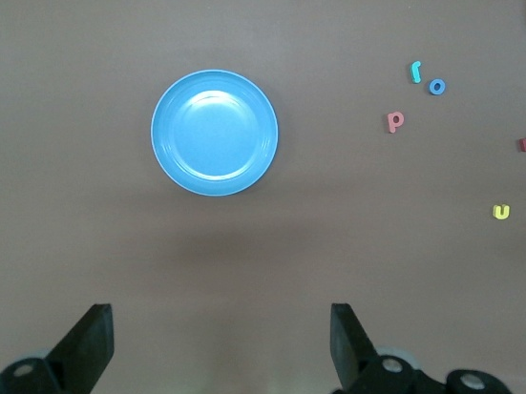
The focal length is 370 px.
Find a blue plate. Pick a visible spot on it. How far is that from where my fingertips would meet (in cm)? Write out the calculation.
Where the fingertips would meet: pixel (223, 311), depth ≈ 16.4 cm
Blue plate: pixel (215, 122), depth ≈ 59.4 cm
Forward = object depth − fingertip depth = 59.4 − 16.4 = 43.0 cm
Right of the fingertips ≈ -4.0 cm
Down from the fingertips ≈ -14.2 cm
Distance = √(forward² + right² + down²) = √(43.0² + (-4.0)² + (-14.2)²) = 45.5 cm
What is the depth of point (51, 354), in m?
0.115
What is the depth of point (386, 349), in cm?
67.8
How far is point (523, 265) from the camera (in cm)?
65.5
